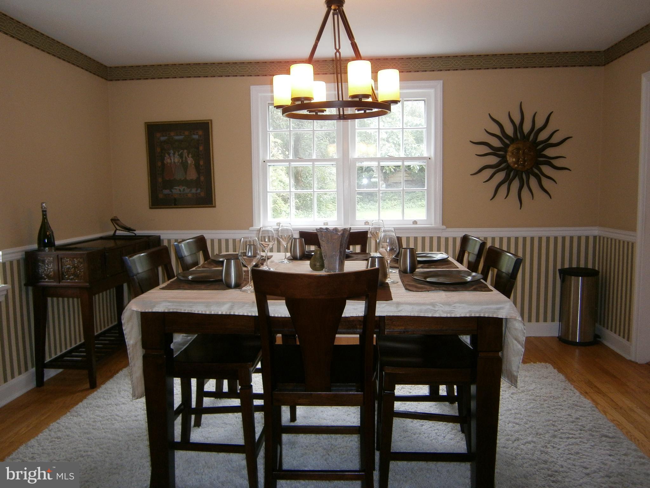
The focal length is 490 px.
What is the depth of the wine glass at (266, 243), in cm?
257.1
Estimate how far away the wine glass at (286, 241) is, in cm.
281.0
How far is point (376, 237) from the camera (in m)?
3.024
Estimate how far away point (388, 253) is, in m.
2.112
